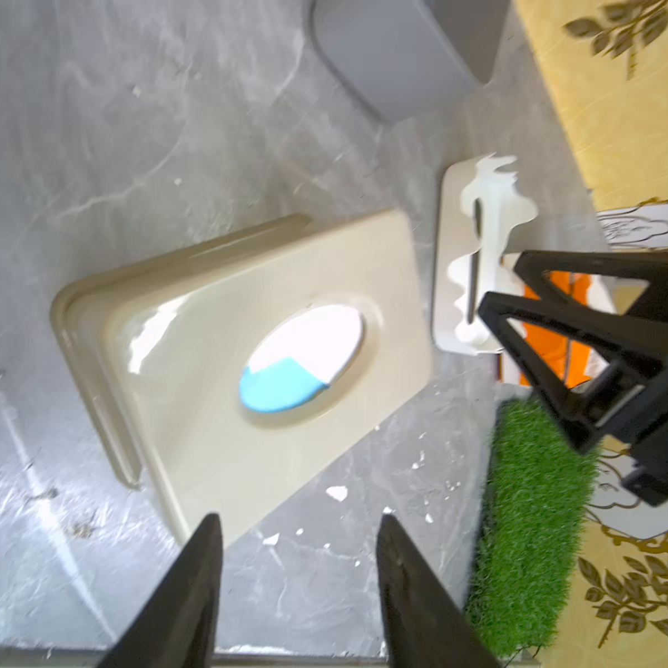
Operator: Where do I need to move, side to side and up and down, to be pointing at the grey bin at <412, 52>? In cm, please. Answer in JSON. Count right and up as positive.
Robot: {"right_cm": 8, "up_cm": 13}
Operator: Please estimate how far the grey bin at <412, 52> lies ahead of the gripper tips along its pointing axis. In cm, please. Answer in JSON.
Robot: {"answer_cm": 24}
